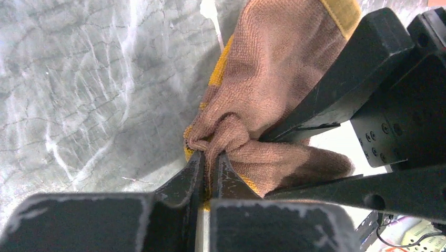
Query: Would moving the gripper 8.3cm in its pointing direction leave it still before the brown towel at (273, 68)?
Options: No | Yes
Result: No
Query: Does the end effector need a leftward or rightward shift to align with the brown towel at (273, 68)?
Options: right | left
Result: right
